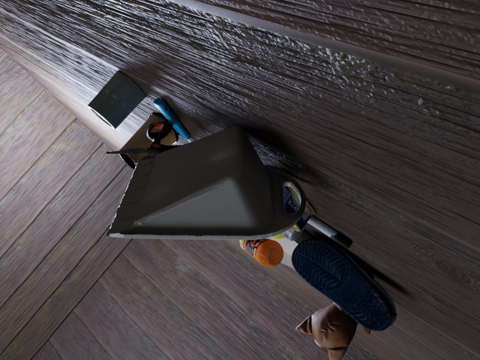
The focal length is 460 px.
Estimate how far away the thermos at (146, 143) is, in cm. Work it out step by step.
Edge pixels: (121, 157), (166, 120)
Physical size across the view ≈ 13.9 cm
Apparent size = √((166 - 121)² + (157 - 120)²) = 58 px
Distance from the camera = focal length × physical size / apparent size = 460 × 13.9 / 58 = 110.2 cm
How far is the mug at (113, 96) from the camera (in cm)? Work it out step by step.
Edge pixels: (133, 81), (100, 119)
Physical size across the view ≈ 11.4 cm
Apparent size = √((133 - 100)² + (119 - 81)²) = 50 px
Distance from the camera = focal length × physical size / apparent size = 460 × 11.4 / 50 = 104.9 cm
